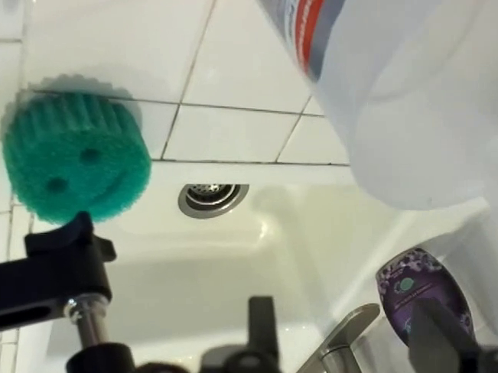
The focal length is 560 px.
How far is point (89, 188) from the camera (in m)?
0.407
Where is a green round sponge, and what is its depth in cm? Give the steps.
Location: (77, 159)
Opposite edges: (5, 161), (148, 152)
Span in the image = √((148 − 5)² + (161 − 152)²) = 143 px
Physical span ≈ 9.5 cm
Distance from the camera = focal length × physical span / span in the image = 560 × 9.5 / 143 = 37.2 cm
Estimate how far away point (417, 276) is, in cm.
74.5
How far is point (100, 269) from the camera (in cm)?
26.0
